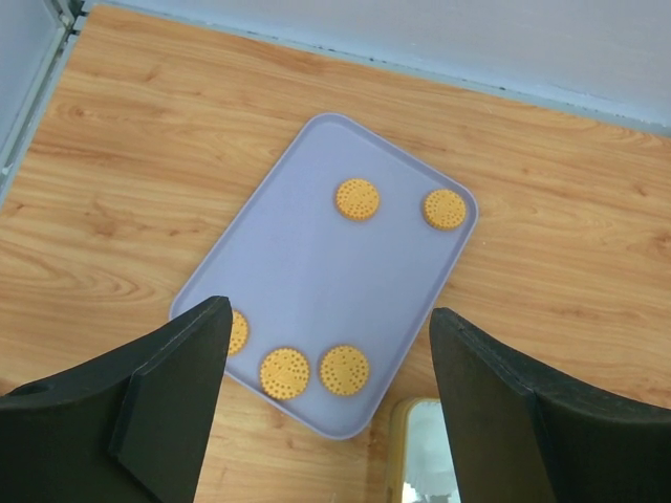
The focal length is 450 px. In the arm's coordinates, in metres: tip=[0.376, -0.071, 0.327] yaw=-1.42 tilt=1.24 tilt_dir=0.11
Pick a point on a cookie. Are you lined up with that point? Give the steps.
Cookie: at (284, 366)
Going straight down, the gripper lands at: (294, 387)
Gap right in the picture: about -0.010 m
Gap up in the picture: about 0.019 m
Picture right, in the arm's axes = (cos(yaw), sin(yaw)) = (cos(-1.42), sin(-1.42)) = (0.150, -0.989)
Picture up, in the arm's axes = (-sin(yaw), cos(yaw)) = (0.989, 0.150)
Move = gap right * picture right + gap up * picture up = -0.010 * (0.150, -0.989) + 0.019 * (0.989, 0.150) = (0.017, 0.013) m
New position = tip + move = (0.376, -0.071) + (0.017, 0.013) = (0.393, -0.058) m
Length of the move = sqrt(0.017^2 + 0.013^2) = 0.021 m
Lined up (within 0.02 m)? 0.021 >= 0.02, so no
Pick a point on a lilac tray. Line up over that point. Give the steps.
Lilac tray: at (330, 280)
Going straight down, the gripper lands at: (294, 387)
Gap right in the picture: about 0.033 m
Gap up in the picture: about 0.109 m
Picture right, in the arm's axes = (cos(yaw), sin(yaw)) = (cos(-1.42), sin(-1.42)) = (0.150, -0.989)
Picture up, in the arm's axes = (-sin(yaw), cos(yaw)) = (0.989, 0.150)
Move = gap right * picture right + gap up * picture up = 0.033 * (0.150, -0.989) + 0.109 * (0.989, 0.150) = (0.113, -0.016) m
New position = tip + move = (0.376, -0.071) + (0.113, -0.016) = (0.489, -0.087) m
Length of the move = sqrt(0.113^2 + (-0.016)^2) = 0.114 m
Lined up before moving (within 0.02 m)? 0.114 >= 0.02, so no
